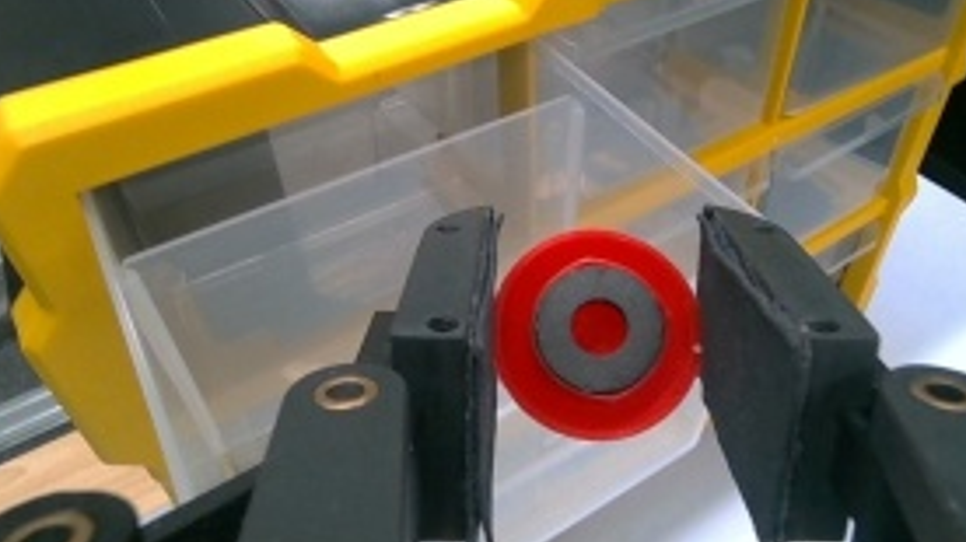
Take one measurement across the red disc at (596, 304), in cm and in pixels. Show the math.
Physical size: about 2.4 cm
Edge pixels: (596, 232), (596, 438)
Size in the image = 438 - 232 = 206 px
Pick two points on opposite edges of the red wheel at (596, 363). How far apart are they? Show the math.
Physical size: about 2.4 cm
Edge pixels: (596, 232), (596, 438)
Size in the image = 438 - 232 = 206 px
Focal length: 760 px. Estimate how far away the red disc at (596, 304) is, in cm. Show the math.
Depth = focal length * physical size / size in the image = 760 * 2.4 / 206 = 8.9 cm
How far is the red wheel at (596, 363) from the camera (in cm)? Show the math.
Depth = focal length * physical size / size in the image = 760 * 2.4 / 206 = 8.9 cm
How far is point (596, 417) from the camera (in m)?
0.089
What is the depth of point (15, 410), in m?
1.237
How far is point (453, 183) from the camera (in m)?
0.189
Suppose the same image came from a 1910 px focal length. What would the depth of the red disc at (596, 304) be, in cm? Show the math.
Depth = focal length * physical size / size in the image = 1910 * 2.4 / 206 = 22.3 cm
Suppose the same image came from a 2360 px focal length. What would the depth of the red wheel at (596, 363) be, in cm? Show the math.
Depth = focal length * physical size / size in the image = 2360 * 2.4 / 206 = 27.5 cm
